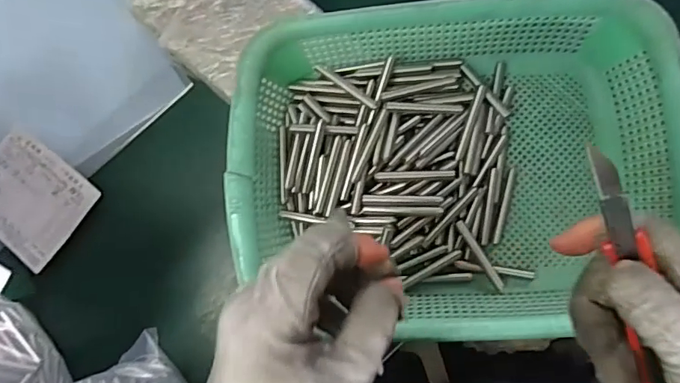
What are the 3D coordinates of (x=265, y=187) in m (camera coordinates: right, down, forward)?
(-0.055, -0.003, 0.374)

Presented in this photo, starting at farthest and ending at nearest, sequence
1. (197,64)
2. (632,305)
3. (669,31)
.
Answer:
(197,64)
(669,31)
(632,305)

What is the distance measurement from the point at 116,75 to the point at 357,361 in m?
0.382

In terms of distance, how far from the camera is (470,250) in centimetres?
36.7

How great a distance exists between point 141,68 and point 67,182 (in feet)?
0.406

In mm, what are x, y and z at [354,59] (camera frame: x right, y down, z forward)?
(11, -102, 377)

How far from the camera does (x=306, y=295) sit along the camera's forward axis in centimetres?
19.6

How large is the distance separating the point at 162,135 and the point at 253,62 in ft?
0.557

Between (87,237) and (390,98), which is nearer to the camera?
(390,98)

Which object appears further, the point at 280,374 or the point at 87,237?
the point at 87,237

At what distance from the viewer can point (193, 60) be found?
42.2 centimetres

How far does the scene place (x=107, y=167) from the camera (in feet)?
1.506

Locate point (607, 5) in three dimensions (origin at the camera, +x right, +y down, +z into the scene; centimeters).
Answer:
(17.3, -12.0, 30.3)

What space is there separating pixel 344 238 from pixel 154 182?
1.033 feet

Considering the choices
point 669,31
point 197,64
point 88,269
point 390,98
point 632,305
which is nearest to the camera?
point 632,305

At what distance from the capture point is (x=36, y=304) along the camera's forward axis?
1.528 feet

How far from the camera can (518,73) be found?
374 millimetres

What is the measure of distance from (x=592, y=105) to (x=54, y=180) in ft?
1.535

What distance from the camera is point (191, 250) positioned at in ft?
1.585

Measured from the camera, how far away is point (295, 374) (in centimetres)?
19.1

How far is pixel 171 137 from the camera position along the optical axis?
464 mm

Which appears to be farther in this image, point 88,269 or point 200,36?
point 88,269

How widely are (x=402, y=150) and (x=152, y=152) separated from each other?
0.792ft
